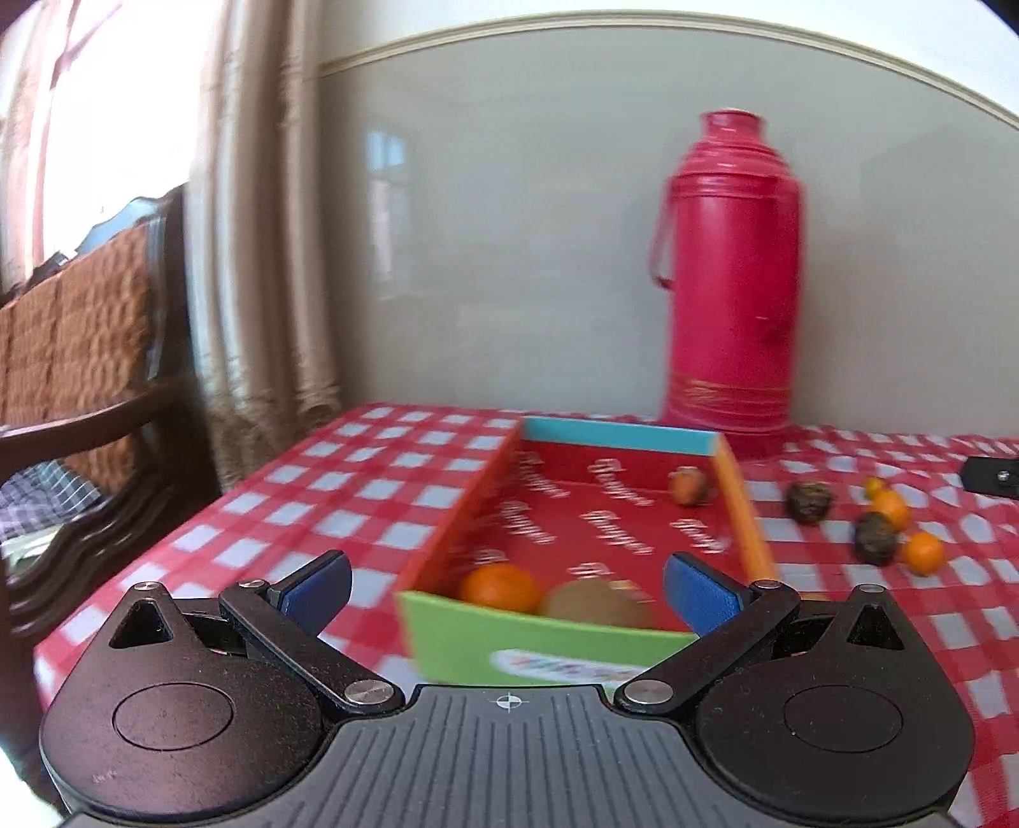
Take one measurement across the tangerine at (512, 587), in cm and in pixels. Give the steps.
Actual size ≈ 4.0 cm
Opposite edges: (464, 579), (542, 592)
Size in the image = √((542 − 464)² + (592 − 579)²) = 79 px
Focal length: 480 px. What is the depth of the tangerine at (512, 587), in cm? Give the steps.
Depth = focal length × actual size ÷ size in the image = 480 × 4.0 ÷ 79 = 24.3 cm
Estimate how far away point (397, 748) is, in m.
0.049
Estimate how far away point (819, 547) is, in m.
0.299
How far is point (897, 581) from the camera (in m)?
0.243
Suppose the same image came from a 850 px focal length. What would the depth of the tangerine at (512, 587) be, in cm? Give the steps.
Depth = focal length × actual size ÷ size in the image = 850 × 4.0 ÷ 79 = 43.0 cm
